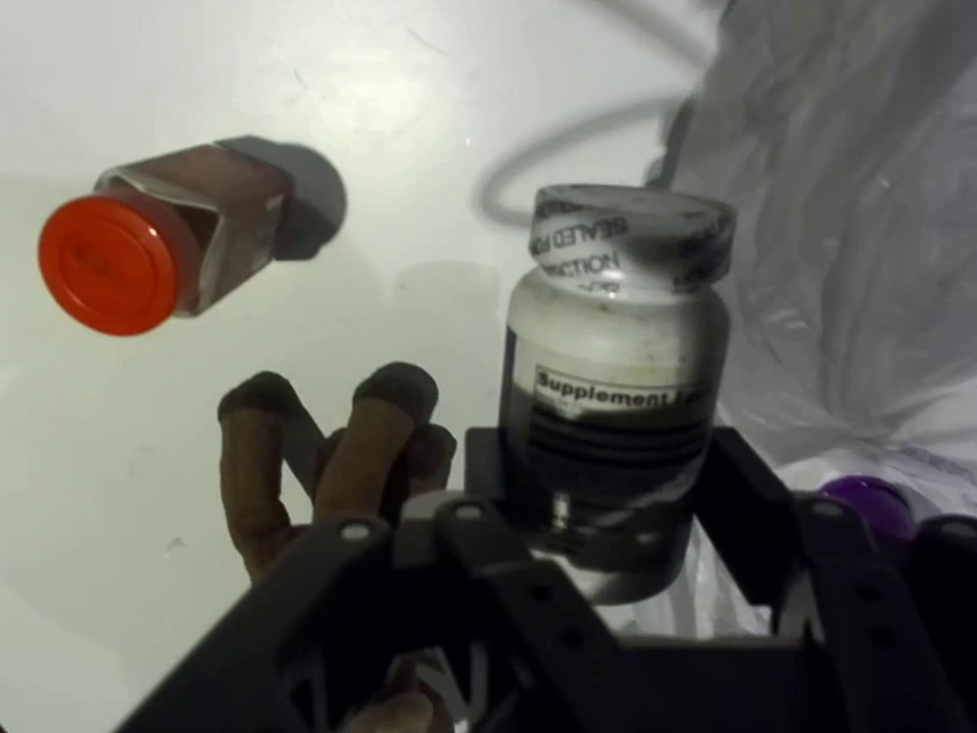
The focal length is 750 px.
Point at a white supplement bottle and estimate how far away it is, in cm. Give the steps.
Location: (620, 322)
Edge pixels: (504, 376), (714, 411)
Apparent size = √((714 - 504)² + (411 - 376)²) = 213 px
Actual size ≈ 4.3 cm
Distance from the camera = focal length · actual size / apparent size = 750 · 4.3 / 213 = 15.1 cm
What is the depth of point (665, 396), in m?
0.14
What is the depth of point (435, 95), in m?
0.29
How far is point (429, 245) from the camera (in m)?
0.32
